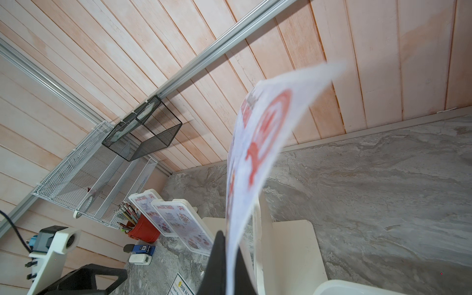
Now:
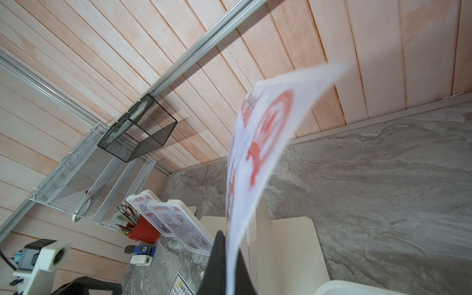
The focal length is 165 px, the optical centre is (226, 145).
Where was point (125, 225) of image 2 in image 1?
[125, 223]
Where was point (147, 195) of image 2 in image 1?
[150, 194]
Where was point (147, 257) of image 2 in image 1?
[147, 256]
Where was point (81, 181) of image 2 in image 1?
[83, 178]
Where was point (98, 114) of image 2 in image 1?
[103, 112]
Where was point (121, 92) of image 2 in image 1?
[128, 92]
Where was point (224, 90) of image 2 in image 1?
[229, 95]
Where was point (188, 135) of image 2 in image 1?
[191, 137]
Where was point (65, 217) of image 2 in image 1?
[66, 213]
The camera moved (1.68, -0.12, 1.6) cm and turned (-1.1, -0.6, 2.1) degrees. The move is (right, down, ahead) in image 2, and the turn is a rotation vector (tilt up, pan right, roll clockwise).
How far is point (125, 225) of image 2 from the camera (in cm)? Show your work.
Same point in image 1: (125, 223)
Lens distortion: small, but non-square pixels can throw off triangulation
Estimated depth ≈ 70.0 cm
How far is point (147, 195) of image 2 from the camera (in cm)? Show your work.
Same point in image 1: (150, 194)
Lens distortion: small
Corrected for the turn = (150, 194) rotated by (1.1, 0.6, -2.1) degrees = (154, 193)
Shift in x = 154 - 147 = 7 px, too small to triangulate
Estimated depth ≈ 53.2 cm
